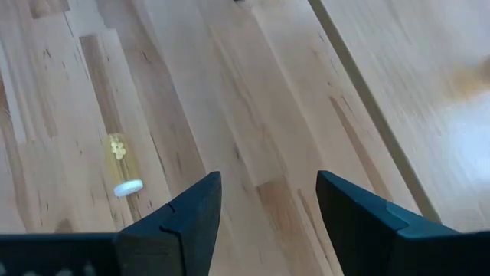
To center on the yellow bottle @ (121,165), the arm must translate left.
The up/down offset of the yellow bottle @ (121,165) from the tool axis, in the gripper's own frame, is 7 centimetres down.
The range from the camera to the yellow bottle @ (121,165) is 27 centimetres.
